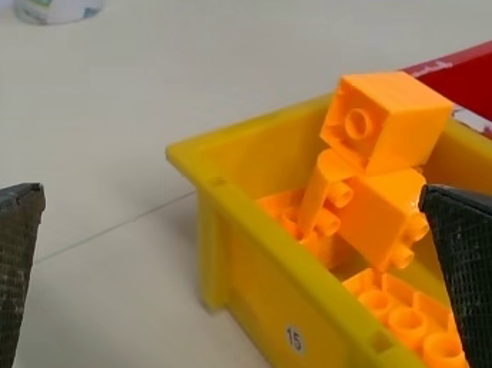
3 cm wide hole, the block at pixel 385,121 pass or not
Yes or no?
no
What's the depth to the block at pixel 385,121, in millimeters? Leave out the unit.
217
